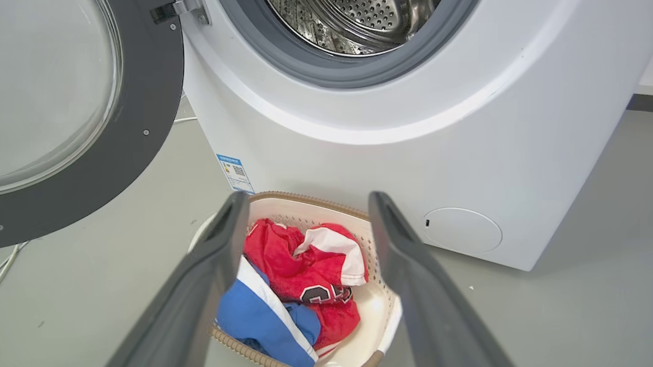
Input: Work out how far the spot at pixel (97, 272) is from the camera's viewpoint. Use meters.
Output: 0.637 m.
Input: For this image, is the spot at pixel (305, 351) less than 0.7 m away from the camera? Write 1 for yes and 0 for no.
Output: 1
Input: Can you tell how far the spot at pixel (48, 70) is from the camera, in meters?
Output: 0.325 m.
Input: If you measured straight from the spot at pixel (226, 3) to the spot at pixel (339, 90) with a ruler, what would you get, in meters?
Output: 0.199 m.
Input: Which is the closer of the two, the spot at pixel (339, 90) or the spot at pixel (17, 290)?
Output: The spot at pixel (339, 90).
